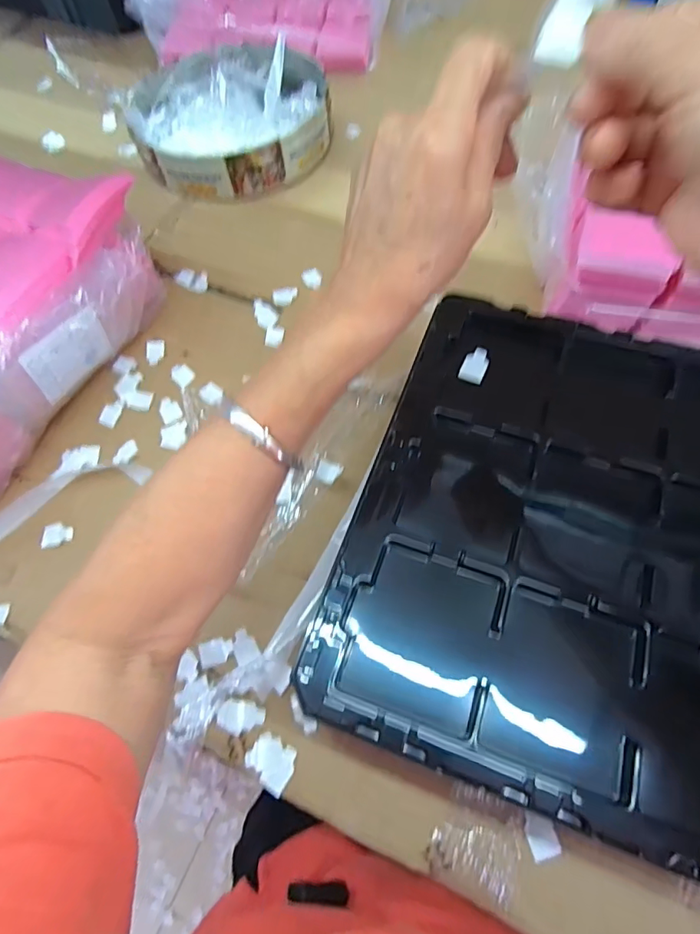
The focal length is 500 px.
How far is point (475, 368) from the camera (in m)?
0.39
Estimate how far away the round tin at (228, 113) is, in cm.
67.2
